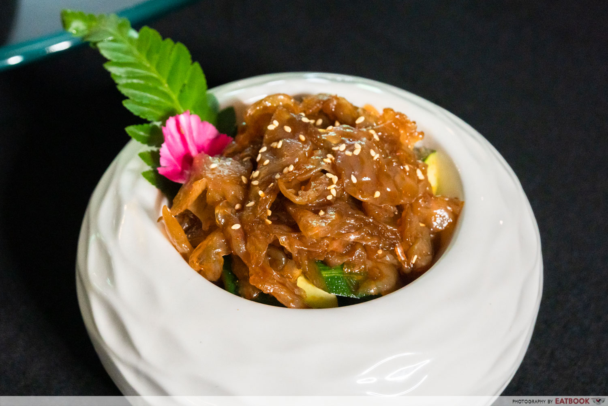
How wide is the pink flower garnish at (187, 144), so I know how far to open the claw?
30 mm
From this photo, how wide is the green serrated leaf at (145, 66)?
34 mm
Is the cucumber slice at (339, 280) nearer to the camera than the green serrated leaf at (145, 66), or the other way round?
the cucumber slice
